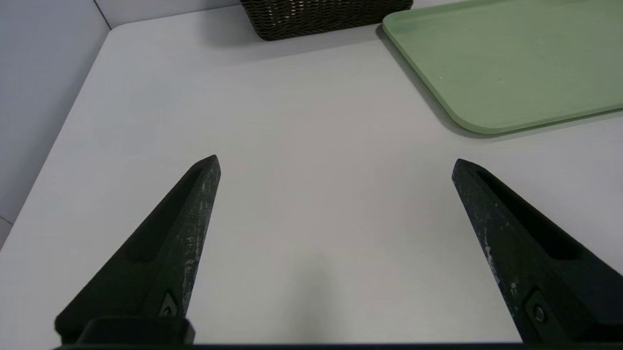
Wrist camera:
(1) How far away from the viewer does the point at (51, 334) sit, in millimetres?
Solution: It's about 211 mm away.
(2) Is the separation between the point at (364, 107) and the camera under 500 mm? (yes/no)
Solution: yes
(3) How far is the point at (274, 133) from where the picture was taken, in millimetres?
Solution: Close to 326 mm.
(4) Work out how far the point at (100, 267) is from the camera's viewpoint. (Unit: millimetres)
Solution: It's roughly 242 mm from the lens.
